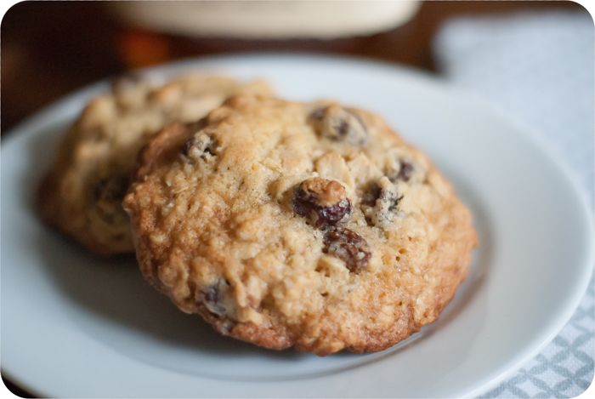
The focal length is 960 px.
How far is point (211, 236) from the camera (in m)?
0.197
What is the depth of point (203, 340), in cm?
21.0
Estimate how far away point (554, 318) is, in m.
0.204
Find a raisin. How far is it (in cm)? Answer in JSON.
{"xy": [321, 202], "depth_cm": 19.7}
